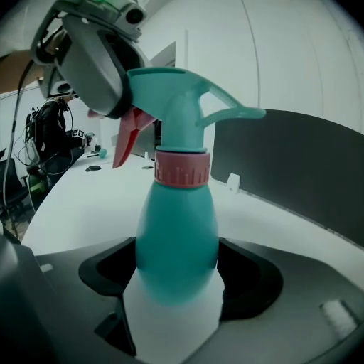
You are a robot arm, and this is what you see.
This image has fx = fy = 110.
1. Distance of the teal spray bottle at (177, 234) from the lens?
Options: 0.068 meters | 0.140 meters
0.068 meters
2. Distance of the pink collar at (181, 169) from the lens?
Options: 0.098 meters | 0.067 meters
0.067 meters
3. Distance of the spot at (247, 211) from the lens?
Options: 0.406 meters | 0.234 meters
0.234 meters
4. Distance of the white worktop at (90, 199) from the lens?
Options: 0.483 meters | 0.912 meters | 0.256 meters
0.256 meters
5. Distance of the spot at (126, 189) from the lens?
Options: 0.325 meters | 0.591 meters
0.325 meters
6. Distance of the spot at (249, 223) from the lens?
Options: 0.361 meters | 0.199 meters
0.199 meters
